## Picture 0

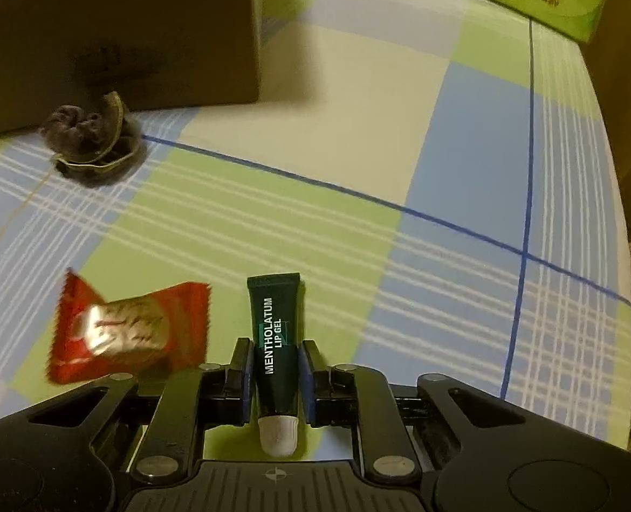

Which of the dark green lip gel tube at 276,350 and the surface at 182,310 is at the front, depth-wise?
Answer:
dark green lip gel tube at 276,350
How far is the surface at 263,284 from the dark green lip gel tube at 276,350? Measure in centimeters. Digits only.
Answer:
4.0
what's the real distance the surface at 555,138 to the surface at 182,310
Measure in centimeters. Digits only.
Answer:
28.3
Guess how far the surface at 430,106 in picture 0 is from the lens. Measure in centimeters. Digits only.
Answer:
26.4
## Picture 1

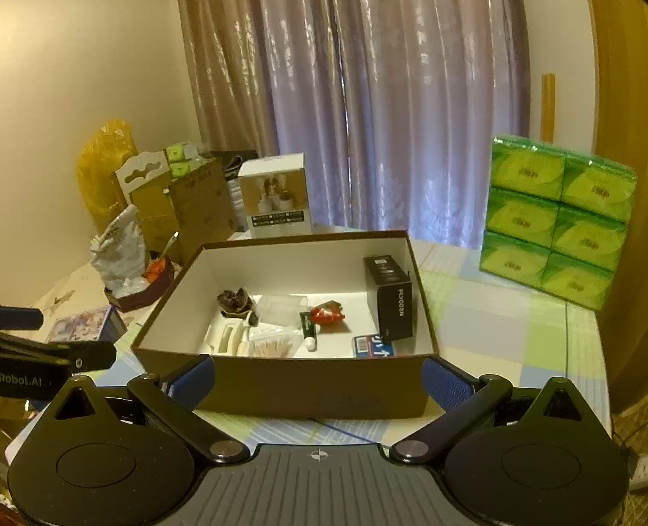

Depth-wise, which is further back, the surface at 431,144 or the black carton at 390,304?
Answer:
surface at 431,144
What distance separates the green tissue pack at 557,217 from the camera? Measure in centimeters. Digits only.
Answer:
41.2
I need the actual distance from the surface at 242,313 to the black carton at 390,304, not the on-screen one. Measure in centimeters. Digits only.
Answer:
25.2
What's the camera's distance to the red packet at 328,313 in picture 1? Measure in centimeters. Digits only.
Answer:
46.0
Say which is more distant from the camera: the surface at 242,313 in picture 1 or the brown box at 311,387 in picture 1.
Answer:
surface at 242,313 in picture 1
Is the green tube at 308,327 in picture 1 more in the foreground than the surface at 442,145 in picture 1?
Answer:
Yes.
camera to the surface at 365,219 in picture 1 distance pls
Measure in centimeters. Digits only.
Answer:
164.3
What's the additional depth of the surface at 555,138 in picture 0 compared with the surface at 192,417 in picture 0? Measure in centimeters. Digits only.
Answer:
18.8
